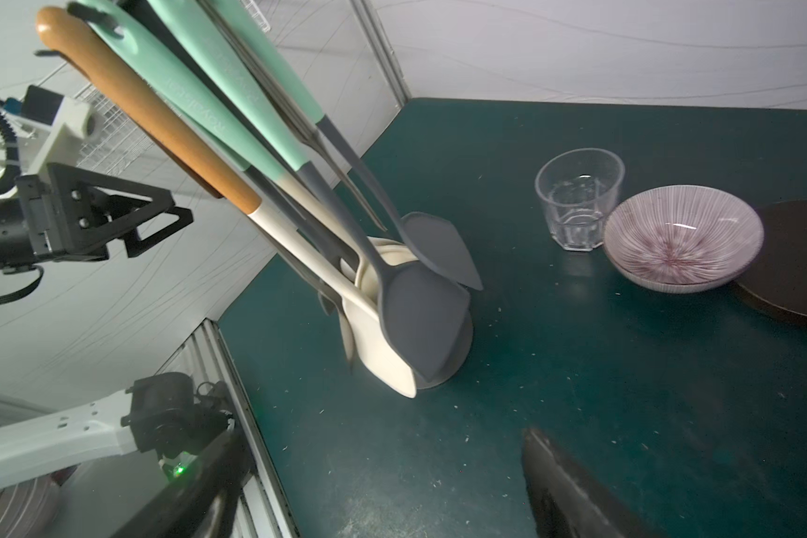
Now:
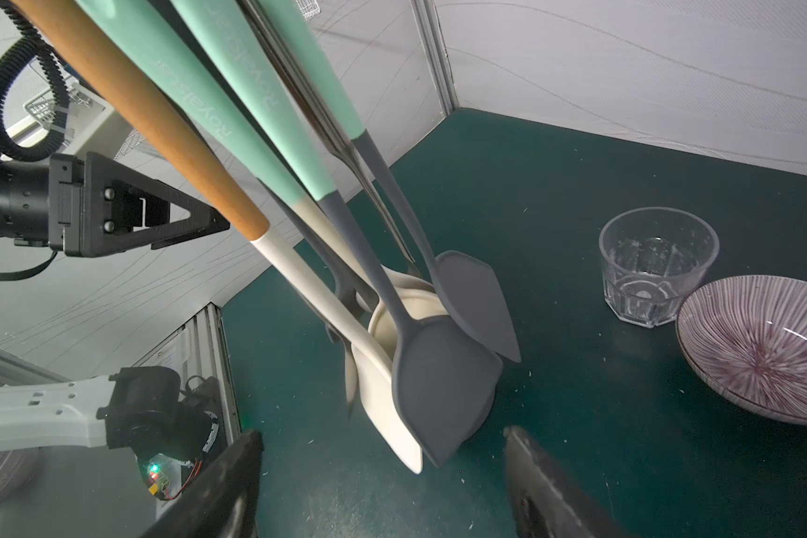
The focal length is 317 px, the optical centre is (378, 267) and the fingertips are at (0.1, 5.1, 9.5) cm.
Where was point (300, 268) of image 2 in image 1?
[288, 233]
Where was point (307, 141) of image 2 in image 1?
[281, 126]
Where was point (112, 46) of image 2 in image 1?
[135, 74]
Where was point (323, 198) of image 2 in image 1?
[301, 170]
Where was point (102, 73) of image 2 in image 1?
[127, 95]
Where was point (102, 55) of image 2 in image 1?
[127, 82]
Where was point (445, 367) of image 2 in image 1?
[421, 303]
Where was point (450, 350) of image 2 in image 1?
[424, 288]
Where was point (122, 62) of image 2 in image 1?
[139, 88]
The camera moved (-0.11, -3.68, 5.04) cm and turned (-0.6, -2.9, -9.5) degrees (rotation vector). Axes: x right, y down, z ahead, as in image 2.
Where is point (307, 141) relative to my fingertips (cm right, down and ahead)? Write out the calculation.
In image 1: (281, 126)
Lens distortion: small, but non-square pixels can throw off triangulation
Depth by eye ≈ 14.1 cm
Right of the camera ≈ -3.2 cm
Down from the camera ≈ -5.2 cm
From the fingertips = (right, down, depth) − fingertips = (-3.2, -5.2, 14.1) − (0.1, 5.1, 9.5) = (-3.3, -10.3, 4.6) cm
If I closed now, would that point be between the fingertips? no
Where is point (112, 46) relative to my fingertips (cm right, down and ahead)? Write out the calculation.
In image 1: (135, 74)
Lens distortion: small
With the camera's turn undone = (135, 74) rotated by (0.6, 2.9, 9.5) degrees = (192, 41)
Shift in x = 192 − 112 = 80 px
Pixels from centre = 192 − 378 = -186 px
Depth = (focal length × move right − pixels from centre × move ahead) ÷ shift = (317 × (-0.11) − (-186) × 5.04) ÷ 80 = (-34.87 − (-937.44)) ÷ 80 = 902.57 ÷ 80 = 11.3 cm
Right of the camera ≈ -9.5 cm
Down from the camera ≈ -7.4 cm
From the fingertips = (right, down, depth) − fingertips = (-9.5, -7.4, 11.3) − (0.1, 5.1, 9.5) = (-9.6, -12.5, 1.8) cm
If I closed now, would that point be between the fingertips? no
